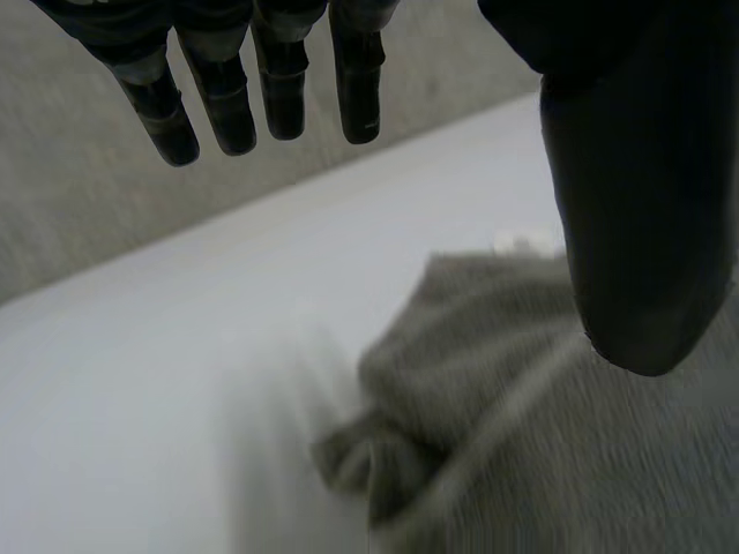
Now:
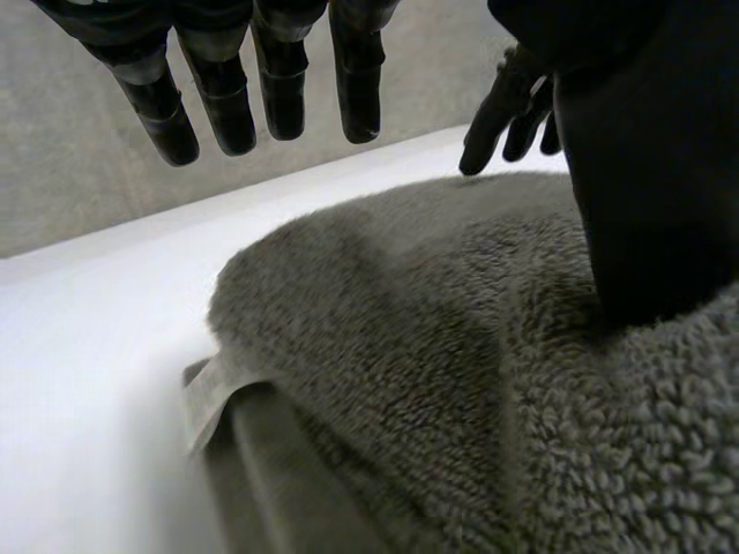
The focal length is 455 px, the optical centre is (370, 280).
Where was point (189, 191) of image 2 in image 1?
[285, 166]
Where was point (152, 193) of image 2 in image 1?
[255, 167]
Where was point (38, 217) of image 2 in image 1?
[166, 185]
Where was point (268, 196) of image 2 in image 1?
[353, 177]
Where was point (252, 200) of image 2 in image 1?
[339, 180]
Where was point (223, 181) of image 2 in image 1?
[314, 159]
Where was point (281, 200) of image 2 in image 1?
[365, 183]
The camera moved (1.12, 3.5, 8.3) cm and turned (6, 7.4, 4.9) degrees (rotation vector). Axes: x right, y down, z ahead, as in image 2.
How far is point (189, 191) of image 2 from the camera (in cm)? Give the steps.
Match in image 1: (285, 166)
Lens distortion: small
Corrected for the turn = (285, 166) rotated by (-6, -7.4, -4.9) degrees = (217, 223)
Disparity in y = 223 - 191 = 32 px
Pixels from centre = 223 - 280 = -57 px
Depth = (focal length * move down - pixels from centre * move ahead) / disparity = (455 * 3.5 - (-57) * 8.3) / 32 = (1592.5 - (-473.1)) / 32 = 2065.6 / 32 = 64.5 cm
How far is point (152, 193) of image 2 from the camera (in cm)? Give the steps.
Match in image 1: (255, 167)
Lens distortion: small
Corrected for the turn = (255, 167) rotated by (-6, -7.4, -4.9) degrees = (185, 226)
Disparity in x = 185 - 152 = 33 px
Pixels from centre = 185 - 370 = -185 px
Depth = (focal length * move right - pixels from centre * move ahead) / disparity = (455 * 1.12 - (-185) * 8.3) / 33 = (509.6 - (-1535.5)) / 33 = 2045.1 / 33 = 62.0 cm
